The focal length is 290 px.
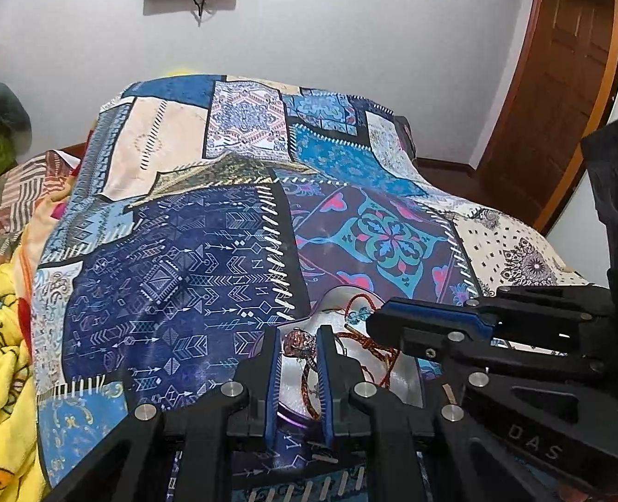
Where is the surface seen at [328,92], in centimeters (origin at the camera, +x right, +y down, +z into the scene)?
(5.8, -45.1, 72.1)

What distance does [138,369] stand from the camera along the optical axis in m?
0.148

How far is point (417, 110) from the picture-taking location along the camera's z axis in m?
1.573

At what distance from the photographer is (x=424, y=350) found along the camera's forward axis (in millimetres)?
106

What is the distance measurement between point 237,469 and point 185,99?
0.653 m

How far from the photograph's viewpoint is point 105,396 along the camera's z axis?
0.450ft

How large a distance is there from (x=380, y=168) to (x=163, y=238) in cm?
53.2

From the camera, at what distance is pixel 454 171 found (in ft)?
6.618

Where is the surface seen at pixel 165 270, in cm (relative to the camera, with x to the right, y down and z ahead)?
(-10.5, 1.3, 18.9)

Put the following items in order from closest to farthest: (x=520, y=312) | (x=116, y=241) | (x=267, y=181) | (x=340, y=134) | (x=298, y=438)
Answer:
(x=520, y=312) → (x=298, y=438) → (x=116, y=241) → (x=267, y=181) → (x=340, y=134)

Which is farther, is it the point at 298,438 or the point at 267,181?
the point at 267,181

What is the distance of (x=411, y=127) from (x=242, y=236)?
5.881 feet

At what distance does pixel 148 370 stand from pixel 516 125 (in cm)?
228.7

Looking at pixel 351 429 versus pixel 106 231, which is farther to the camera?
pixel 106 231

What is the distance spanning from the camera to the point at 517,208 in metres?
1.568

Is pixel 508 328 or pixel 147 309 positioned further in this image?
pixel 147 309

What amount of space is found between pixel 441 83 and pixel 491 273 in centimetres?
172.5

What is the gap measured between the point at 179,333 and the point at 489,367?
0.574 feet

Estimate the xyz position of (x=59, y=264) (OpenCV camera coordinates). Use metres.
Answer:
(-0.264, 0.011, 0.215)

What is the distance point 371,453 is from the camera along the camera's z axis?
0.190 feet

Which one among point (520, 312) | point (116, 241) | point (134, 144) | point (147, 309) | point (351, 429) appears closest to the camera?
point (351, 429)

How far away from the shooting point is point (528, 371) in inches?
2.56

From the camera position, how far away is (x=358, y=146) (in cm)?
65.6
